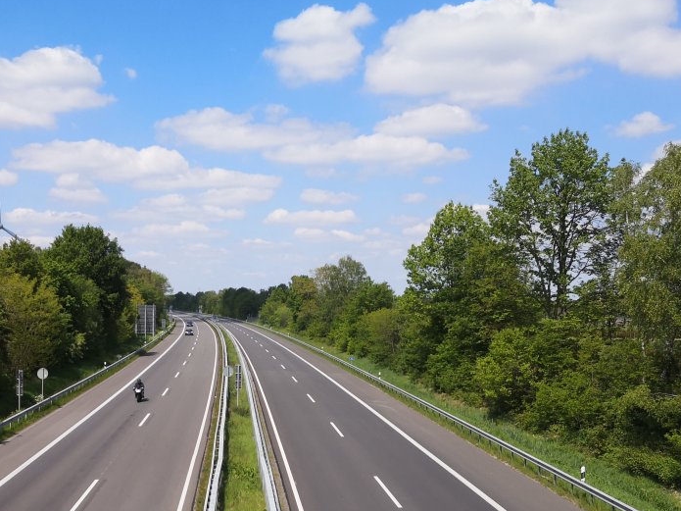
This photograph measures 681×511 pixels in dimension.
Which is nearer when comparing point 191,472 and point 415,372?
point 191,472

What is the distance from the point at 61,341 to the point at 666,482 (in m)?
36.7

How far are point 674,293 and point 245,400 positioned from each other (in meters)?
22.6

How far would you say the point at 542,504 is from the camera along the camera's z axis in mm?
18556

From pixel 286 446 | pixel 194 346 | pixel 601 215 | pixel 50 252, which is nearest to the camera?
pixel 286 446

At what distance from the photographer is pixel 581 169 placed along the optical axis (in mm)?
37382

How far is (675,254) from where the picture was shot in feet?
83.4

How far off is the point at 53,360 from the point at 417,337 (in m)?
26.2

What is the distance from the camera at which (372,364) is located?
60124 mm

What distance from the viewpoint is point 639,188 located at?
29.4 metres

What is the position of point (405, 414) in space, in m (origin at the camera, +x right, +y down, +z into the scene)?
(3.43, 8.61, 34.34)

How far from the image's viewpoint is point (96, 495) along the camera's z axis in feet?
57.2

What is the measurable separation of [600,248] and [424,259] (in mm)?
11975

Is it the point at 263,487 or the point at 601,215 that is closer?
the point at 263,487

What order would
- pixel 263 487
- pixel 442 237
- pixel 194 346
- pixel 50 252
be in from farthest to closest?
1. pixel 194 346
2. pixel 50 252
3. pixel 442 237
4. pixel 263 487

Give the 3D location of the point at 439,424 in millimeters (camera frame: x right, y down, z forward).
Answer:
(4845, 8403, 31683)

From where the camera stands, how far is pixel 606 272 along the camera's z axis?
116 ft

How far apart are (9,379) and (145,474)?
20.9m

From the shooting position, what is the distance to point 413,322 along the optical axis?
49.8 meters

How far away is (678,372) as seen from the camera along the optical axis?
86.4 feet

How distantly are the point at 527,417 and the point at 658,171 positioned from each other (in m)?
12.3

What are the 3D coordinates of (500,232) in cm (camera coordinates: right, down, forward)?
(940, -124, 3940)

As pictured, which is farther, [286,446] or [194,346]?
[194,346]
